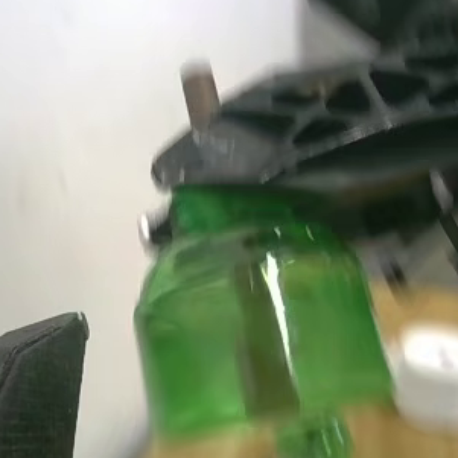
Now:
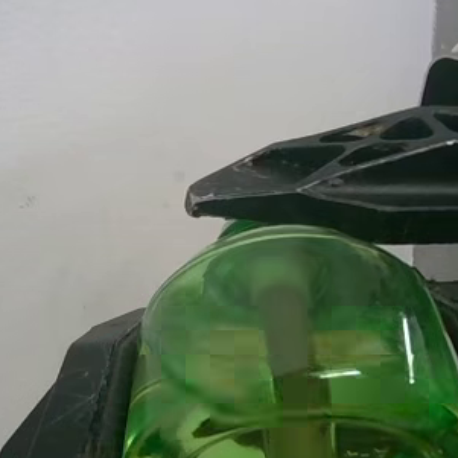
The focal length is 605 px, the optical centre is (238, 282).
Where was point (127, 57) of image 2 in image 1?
out of view
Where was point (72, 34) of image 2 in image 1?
out of view
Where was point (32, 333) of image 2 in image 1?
out of view
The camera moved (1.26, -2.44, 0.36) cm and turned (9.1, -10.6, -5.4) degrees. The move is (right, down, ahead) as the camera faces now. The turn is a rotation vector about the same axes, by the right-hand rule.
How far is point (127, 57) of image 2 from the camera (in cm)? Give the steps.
Match in image 1: out of view, so can't triangulate
Depth by eye ~ 36.9 cm
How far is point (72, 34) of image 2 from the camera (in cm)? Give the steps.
Match in image 1: out of view, so can't triangulate
Depth by eye ~ 33.3 cm
